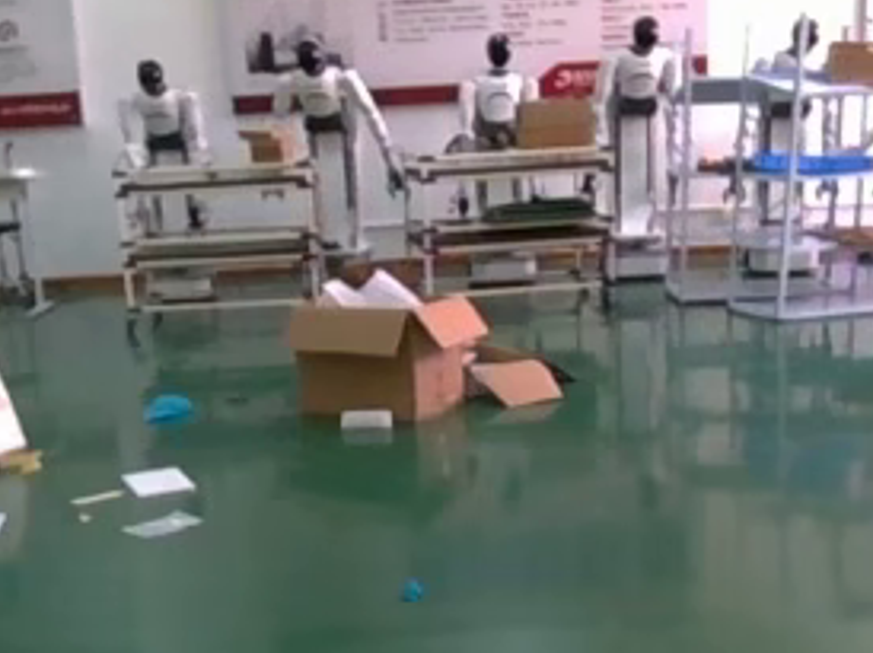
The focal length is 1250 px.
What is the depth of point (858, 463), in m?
4.13
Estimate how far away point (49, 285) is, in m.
6.79
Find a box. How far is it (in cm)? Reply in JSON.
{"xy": [367, 358], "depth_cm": 426.8}
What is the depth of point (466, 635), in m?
2.92
